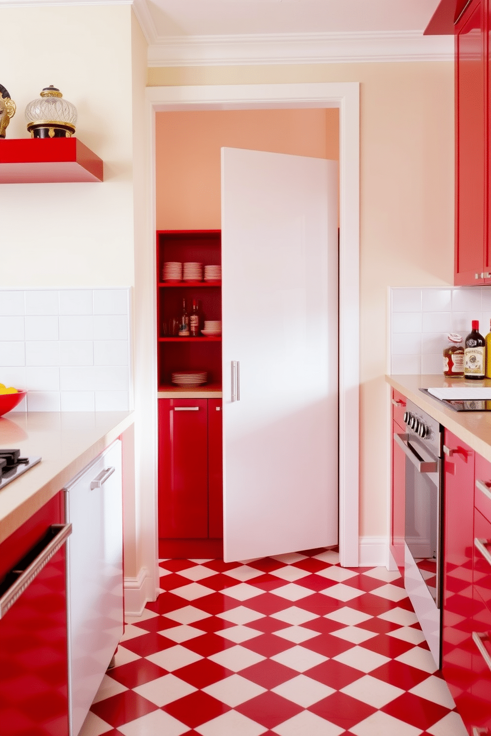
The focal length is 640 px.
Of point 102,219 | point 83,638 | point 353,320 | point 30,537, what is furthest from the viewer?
point 353,320

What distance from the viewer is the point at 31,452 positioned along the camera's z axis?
5.73ft

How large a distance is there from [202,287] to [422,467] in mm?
2283

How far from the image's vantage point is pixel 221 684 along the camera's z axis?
7.24 feet

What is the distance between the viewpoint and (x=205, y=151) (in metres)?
4.16

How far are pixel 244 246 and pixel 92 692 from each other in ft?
6.77

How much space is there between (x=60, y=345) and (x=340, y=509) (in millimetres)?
1603

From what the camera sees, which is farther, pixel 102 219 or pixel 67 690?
pixel 102 219

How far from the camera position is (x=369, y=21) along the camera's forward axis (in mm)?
2867

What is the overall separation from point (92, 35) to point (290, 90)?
3.09ft

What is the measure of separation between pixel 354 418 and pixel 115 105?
1787 millimetres

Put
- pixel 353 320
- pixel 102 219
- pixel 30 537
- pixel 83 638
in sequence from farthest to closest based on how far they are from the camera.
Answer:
pixel 353 320, pixel 102 219, pixel 83 638, pixel 30 537

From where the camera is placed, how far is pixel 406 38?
3.00m

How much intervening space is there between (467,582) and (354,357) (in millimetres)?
1544

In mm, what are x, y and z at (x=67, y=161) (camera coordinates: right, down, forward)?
(-625, -725, 2250)

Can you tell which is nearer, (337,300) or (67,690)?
(67,690)

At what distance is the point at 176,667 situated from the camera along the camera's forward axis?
2.30 meters

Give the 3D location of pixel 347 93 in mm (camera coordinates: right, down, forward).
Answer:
(487, -1309, 3053)

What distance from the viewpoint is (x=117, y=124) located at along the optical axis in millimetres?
2623

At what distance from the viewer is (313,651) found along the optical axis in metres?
2.42

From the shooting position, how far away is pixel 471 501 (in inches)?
67.4

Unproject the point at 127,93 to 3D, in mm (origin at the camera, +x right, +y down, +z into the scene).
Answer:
(-481, -1119, 2613)
